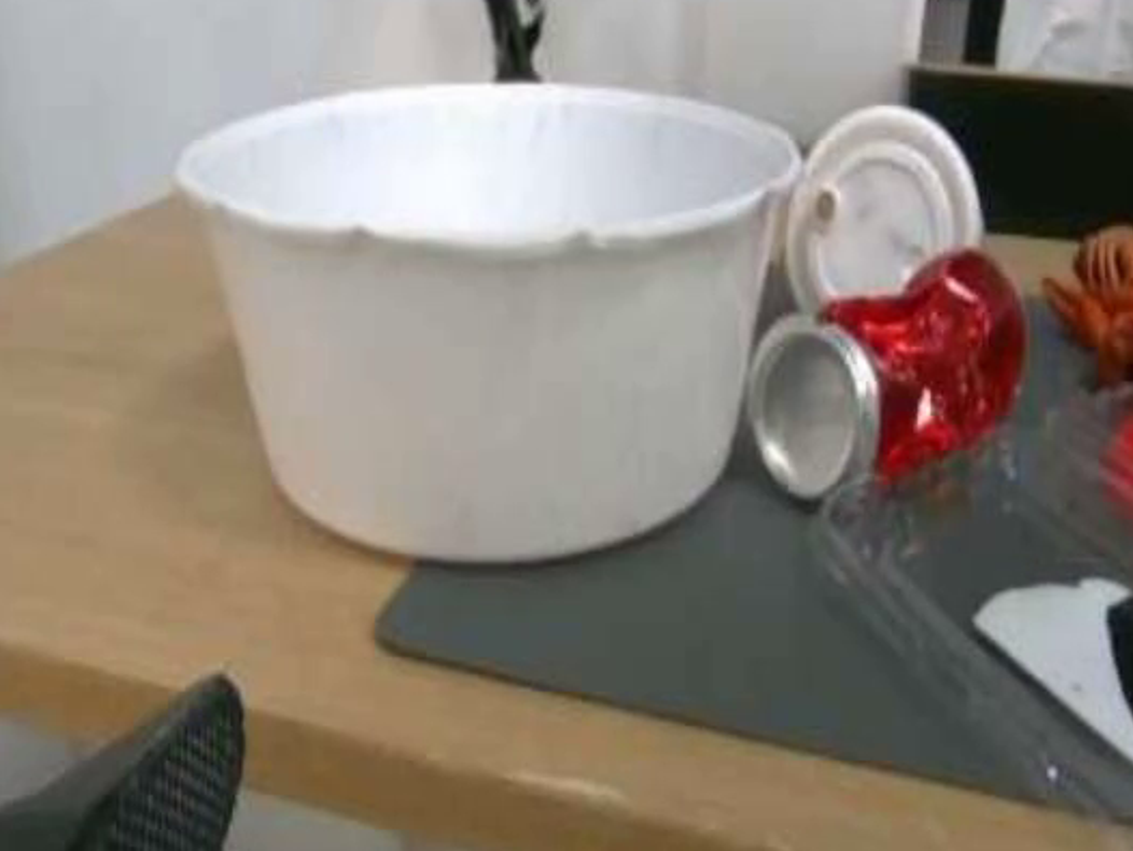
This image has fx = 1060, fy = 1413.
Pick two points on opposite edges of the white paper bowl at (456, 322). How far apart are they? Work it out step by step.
Real size ≈ 17.8 cm
Edges: (231, 322), (754, 322)
Size in pixels = 754 - 231 = 523 px
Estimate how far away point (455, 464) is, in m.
0.335
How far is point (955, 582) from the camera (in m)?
0.344
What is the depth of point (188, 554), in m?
0.371
